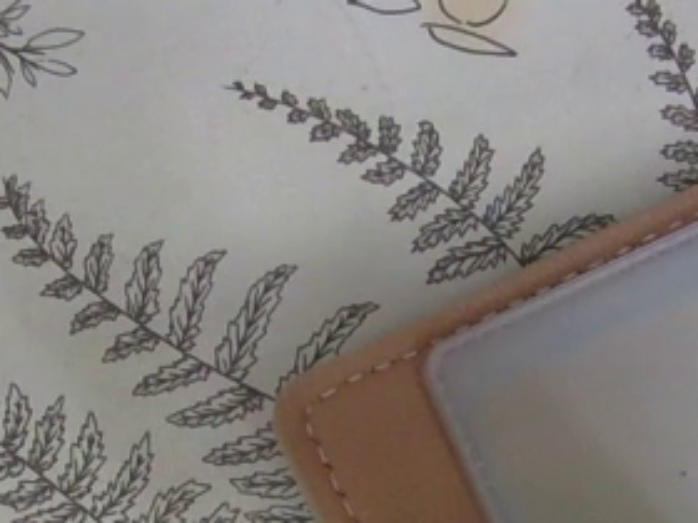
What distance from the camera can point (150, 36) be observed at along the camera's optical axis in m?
0.113

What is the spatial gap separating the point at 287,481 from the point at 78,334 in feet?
0.094

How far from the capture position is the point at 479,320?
10.5 cm

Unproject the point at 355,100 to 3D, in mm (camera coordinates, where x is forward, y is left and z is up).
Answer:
(111, -1, 18)

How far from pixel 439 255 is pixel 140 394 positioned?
3.6 centimetres

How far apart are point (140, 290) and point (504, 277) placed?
0.040 metres

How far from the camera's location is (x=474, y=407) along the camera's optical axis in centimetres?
10.3

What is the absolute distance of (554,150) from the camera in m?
0.110

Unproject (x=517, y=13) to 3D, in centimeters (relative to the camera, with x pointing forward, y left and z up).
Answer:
(11.2, -1.9, 2.7)

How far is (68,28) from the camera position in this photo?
0.373 feet

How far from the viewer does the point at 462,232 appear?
0.355 feet

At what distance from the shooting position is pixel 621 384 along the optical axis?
103mm

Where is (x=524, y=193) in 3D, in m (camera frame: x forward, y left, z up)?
(0.109, -0.019, 0.007)

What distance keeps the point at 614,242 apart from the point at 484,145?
1.8 centimetres

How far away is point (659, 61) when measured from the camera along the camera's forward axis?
0.111 meters

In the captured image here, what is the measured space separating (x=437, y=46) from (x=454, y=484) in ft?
0.159

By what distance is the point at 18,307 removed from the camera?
0.108 m
